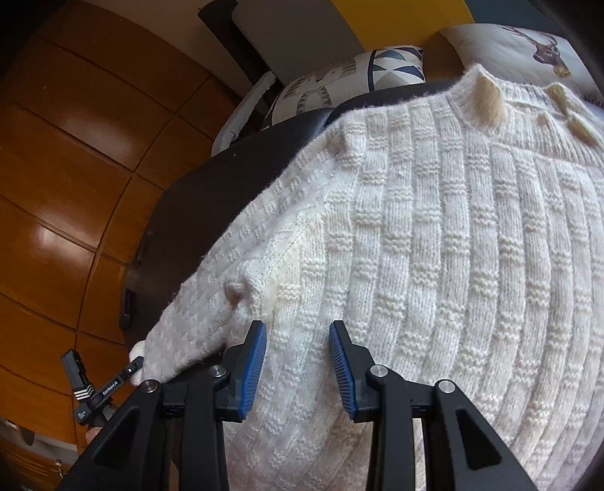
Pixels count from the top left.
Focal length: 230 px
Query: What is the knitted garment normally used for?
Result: keeping the upper body warm
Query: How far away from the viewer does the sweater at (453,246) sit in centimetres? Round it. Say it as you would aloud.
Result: ten centimetres
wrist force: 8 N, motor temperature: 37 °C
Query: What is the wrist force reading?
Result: 8 N
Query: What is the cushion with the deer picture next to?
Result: another patterned cushion
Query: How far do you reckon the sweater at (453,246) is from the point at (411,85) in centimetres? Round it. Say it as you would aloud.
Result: twenty-one centimetres
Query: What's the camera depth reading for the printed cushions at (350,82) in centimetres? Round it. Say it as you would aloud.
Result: forty centimetres
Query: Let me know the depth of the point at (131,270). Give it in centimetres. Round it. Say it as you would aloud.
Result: seventy centimetres
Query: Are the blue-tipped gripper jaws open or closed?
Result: open
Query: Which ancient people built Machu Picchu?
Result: the Inca
